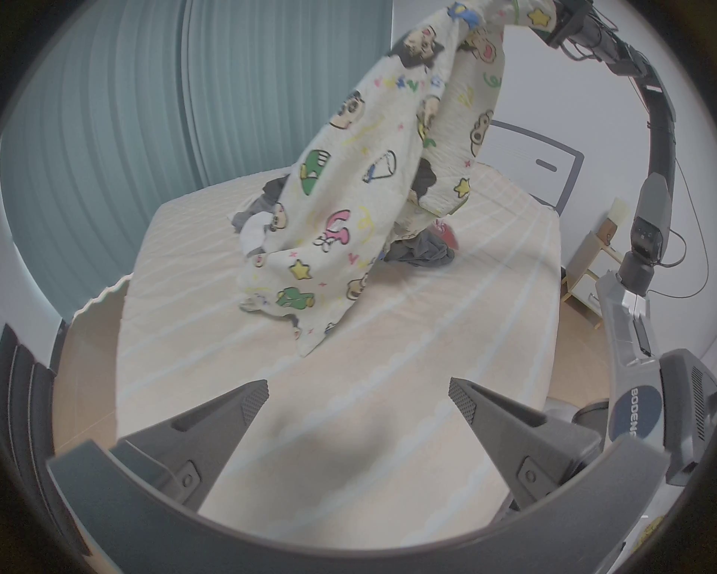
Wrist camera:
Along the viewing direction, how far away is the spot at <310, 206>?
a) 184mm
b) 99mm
a)
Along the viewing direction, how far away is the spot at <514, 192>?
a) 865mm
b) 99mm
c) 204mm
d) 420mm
a)
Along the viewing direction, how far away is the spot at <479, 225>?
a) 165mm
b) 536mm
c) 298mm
b)
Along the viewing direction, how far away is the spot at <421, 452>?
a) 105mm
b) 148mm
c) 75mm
b)
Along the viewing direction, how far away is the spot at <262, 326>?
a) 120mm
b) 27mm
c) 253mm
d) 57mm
c)
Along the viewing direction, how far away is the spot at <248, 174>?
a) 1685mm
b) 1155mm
b)
